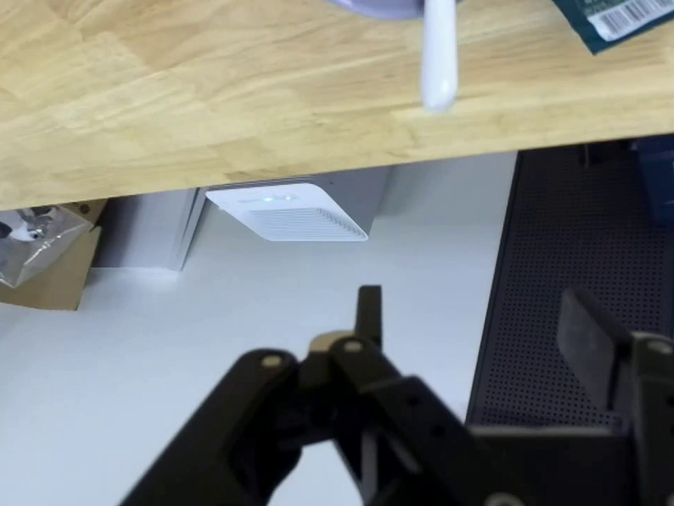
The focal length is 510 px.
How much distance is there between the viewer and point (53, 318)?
2.001 meters

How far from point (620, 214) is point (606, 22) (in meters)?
0.740

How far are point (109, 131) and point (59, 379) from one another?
56.39 inches

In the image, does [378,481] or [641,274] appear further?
[641,274]

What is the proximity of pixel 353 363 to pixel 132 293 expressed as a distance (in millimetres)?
1797

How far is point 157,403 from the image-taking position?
1454mm

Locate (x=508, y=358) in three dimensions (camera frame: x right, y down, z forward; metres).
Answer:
(0.312, 0.191, 0.914)

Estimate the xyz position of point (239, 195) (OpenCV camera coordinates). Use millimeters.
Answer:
(-218, -130, 1192)

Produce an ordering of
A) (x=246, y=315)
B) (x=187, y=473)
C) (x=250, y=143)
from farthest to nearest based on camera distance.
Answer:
(x=246, y=315)
(x=250, y=143)
(x=187, y=473)

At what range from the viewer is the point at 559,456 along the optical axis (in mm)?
87

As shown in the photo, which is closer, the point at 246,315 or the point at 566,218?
the point at 566,218

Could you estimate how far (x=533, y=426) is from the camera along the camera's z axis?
83.4cm

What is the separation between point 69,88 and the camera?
574mm

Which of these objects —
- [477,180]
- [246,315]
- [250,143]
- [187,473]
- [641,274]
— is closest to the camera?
[187,473]

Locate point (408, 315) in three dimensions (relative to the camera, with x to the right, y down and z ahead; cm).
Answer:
(15.4, 13.4, 108.6)

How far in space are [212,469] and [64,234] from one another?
79.46 inches

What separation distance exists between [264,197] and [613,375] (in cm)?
106.2

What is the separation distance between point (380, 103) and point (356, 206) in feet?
2.272

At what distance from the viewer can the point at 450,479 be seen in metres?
0.072

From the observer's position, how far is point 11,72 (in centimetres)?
58.0

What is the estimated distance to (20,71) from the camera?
0.574 m

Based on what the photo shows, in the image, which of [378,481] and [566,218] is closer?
[378,481]

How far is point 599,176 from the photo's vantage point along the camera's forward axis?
3.173ft
